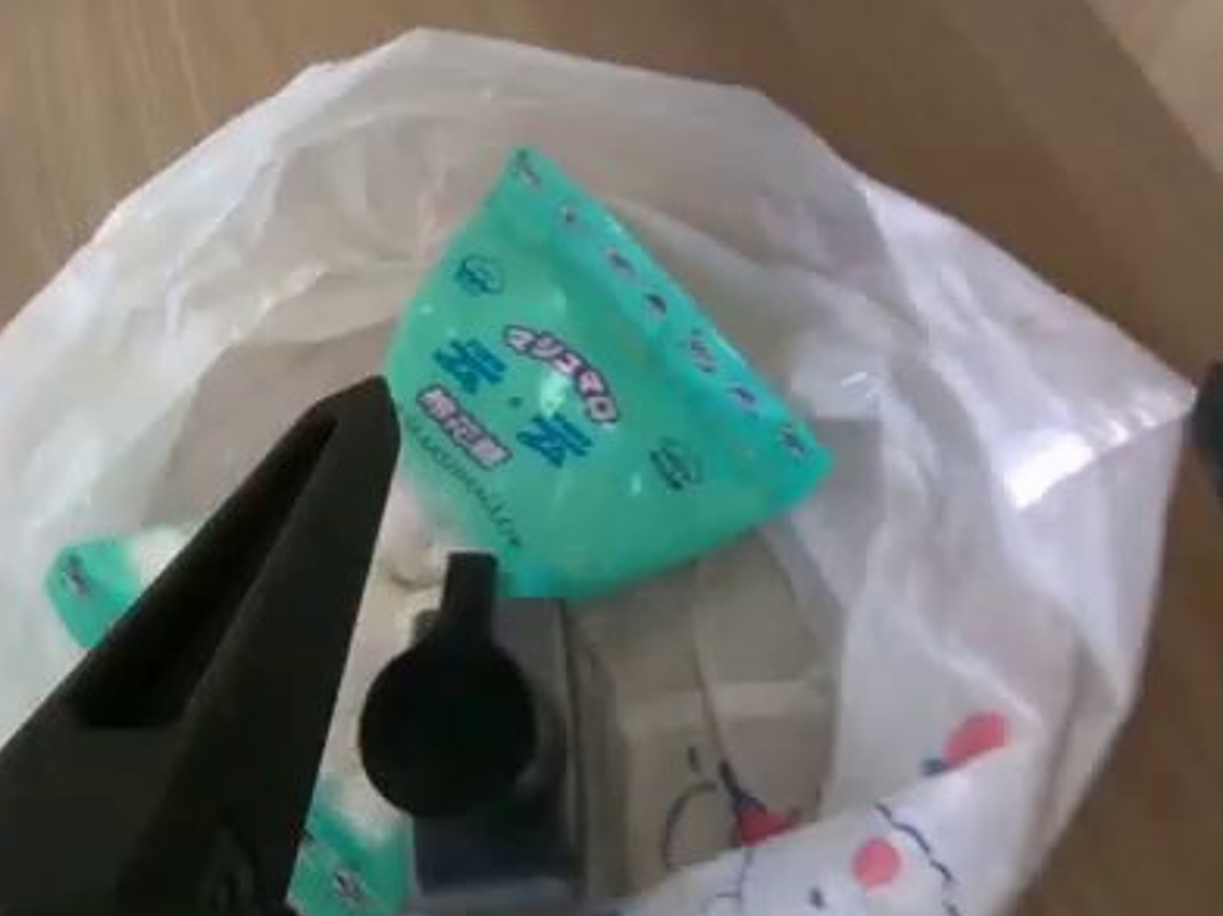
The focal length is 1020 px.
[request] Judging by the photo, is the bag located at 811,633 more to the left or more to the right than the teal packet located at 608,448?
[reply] right
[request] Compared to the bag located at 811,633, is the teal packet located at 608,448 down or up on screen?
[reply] up
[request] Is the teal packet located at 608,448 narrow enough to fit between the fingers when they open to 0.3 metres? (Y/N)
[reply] Y
